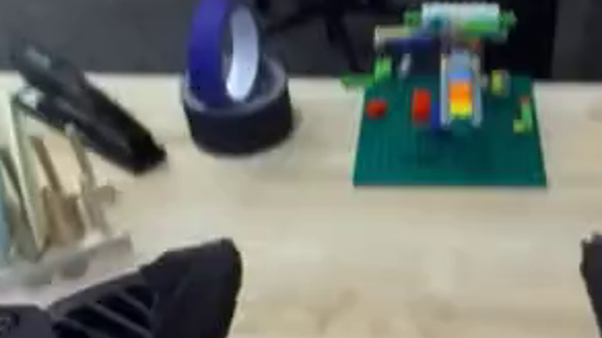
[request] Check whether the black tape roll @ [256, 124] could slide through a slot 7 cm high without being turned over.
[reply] Yes
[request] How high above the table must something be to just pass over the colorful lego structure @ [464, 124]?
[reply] The top of the colorful lego structure @ [464, 124] is 10.0 cm above the table.
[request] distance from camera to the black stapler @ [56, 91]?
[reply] Relative to the camera, the black stapler @ [56, 91] sits at a depth of 64.8 cm.
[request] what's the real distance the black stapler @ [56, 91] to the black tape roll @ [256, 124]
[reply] Straight-line distance, the black stapler @ [56, 91] to the black tape roll @ [256, 124]: 17.8 cm.
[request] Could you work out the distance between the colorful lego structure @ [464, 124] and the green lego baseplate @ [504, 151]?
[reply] distance from the colorful lego structure @ [464, 124] to the green lego baseplate @ [504, 151] is roughly 8.0 cm
